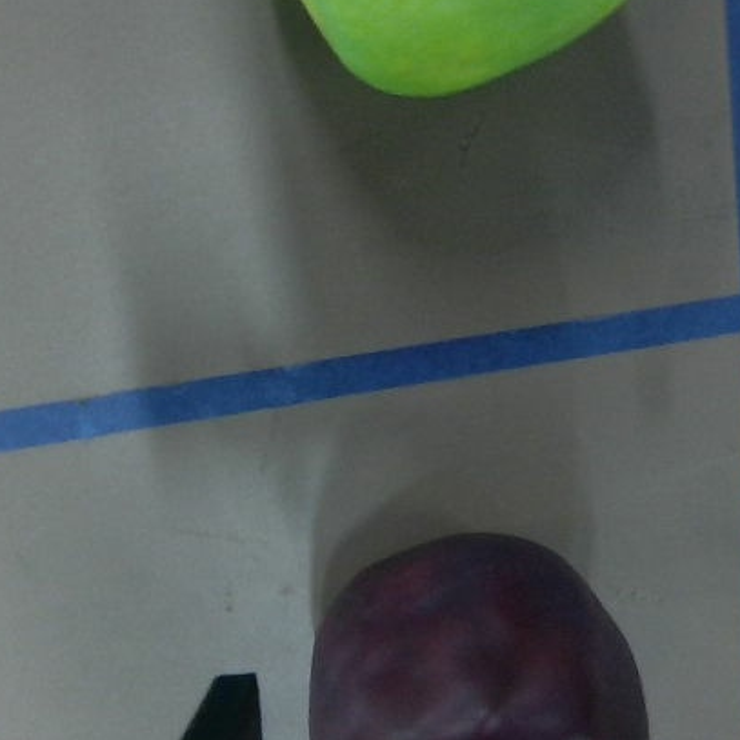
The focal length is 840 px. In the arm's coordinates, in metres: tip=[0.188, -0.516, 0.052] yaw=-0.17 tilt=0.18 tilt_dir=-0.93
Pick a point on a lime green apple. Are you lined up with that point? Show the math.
Lime green apple: at (424, 20)
Spot straight below the gripper: (512, 689)
Error right in the image ≈ -0.013 m
Error up in the image ≈ 0.117 m
Image right, in the arm's axes = (cos(yaw), sin(yaw)) = (cos(-0.17), sin(-0.17)) = (0.986, -0.169)
Image up, in the arm's axes = (-sin(yaw), cos(yaw)) = (0.169, 0.986)
Move = error right * image right + error up * image up = -0.013 * (0.986, -0.169) + 0.117 * (0.169, 0.986) = (0.007, 0.118) m
Target = tip + move = (0.188, -0.516) + (0.007, 0.118) = (0.195, -0.398) m
Length of the move = sqrt(0.007^2 + 0.118^2) = 0.118 m
Lined up (within 0.02 m)? 0.118 >= 0.02, so no
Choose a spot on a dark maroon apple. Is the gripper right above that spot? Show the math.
Dark maroon apple: at (475, 697)
Spot straight below the gripper: (512, 689)
Error right in the image ≈ -0.007 m
Error up in the image ≈ 0.000 m
Image right, in the arm's axes = (cos(yaw), sin(yaw)) = (cos(-0.17), sin(-0.17)) = (0.986, -0.169)
Image up, in the arm's axes = (-sin(yaw), cos(yaw)) = (0.169, 0.986)
Move = error right * image right + error up * image up = -0.007 * (0.986, -0.169) + 0.000 * (0.169, 0.986) = (-0.007, 0.001) m
Target = tip + move = (0.188, -0.516) + (-0.007, 0.001) = (0.181, -0.515) m
Length of the move = sqrt((-0.007)^2 + 0.001^2) = 0.007 m
Lined up (within 0.02 m)? 0.007 < 0.02, so yes
